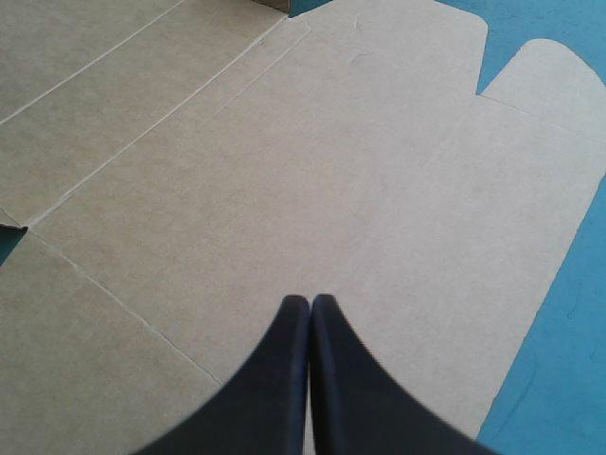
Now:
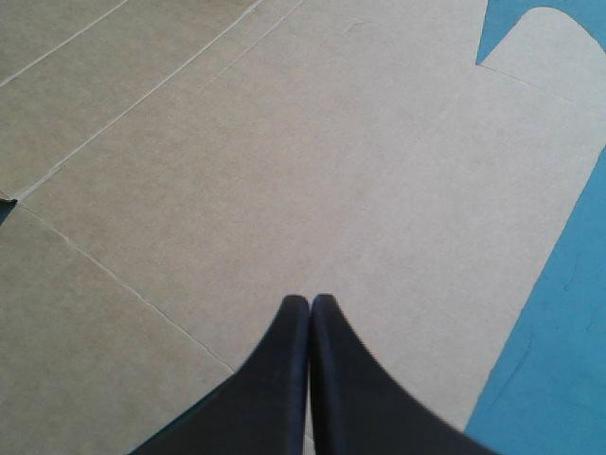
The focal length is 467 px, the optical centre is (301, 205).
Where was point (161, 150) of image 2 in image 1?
[169, 178]
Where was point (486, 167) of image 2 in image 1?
[487, 195]
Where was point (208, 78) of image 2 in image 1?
[215, 107]
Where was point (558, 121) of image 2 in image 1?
[557, 150]
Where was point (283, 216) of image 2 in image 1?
[288, 243]
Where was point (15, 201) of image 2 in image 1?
[26, 228]
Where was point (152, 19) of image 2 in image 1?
[162, 51]
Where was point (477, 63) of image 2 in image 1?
[477, 94]
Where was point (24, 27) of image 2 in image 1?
[37, 58]
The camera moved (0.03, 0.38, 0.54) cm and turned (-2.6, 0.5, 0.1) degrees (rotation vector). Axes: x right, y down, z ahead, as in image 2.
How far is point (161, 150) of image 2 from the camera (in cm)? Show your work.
Same point in image 1: (169, 178)
Lens distortion: small
Corrected for the turn = (169, 178) rotated by (2.6, -0.5, -0.1) degrees = (164, 157)
Parallax in y = 157 - 150 = 7 px, too small to triangulate
Depth by eye ~ 31.3 cm
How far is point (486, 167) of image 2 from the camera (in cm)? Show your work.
Same point in image 1: (487, 195)
Lens distortion: small
Corrected for the turn = (487, 195) rotated by (2.6, -0.5, -0.1) degrees = (483, 174)
Parallax in y = 174 - 167 = 7 px, too small to triangulate
Depth by eye ~ 30.5 cm
